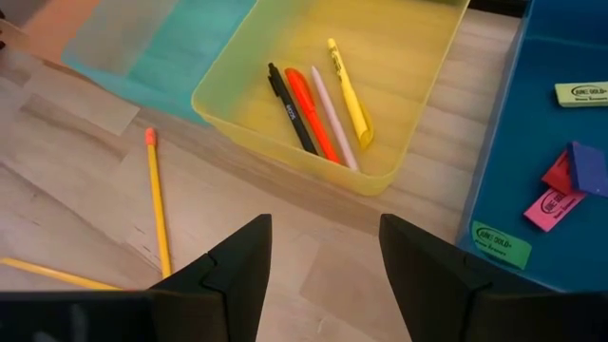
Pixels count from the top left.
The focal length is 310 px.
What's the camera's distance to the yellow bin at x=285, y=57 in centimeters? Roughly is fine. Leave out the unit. 36
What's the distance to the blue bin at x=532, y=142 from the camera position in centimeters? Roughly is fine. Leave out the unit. 26
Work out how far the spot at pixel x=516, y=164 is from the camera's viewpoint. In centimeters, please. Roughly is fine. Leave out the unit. 26
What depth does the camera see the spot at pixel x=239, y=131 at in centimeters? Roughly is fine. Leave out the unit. 26
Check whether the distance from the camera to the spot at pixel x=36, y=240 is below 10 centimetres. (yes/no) No.
